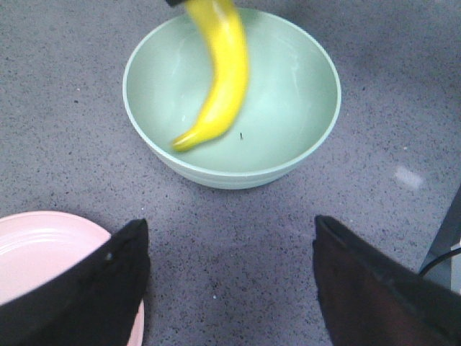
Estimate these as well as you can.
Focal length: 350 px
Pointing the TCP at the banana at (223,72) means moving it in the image up.
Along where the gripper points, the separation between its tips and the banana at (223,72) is 25.7 cm.
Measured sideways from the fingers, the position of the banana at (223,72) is 0.3 cm left.
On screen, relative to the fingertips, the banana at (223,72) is higher.
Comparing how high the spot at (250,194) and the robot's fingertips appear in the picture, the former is higher.
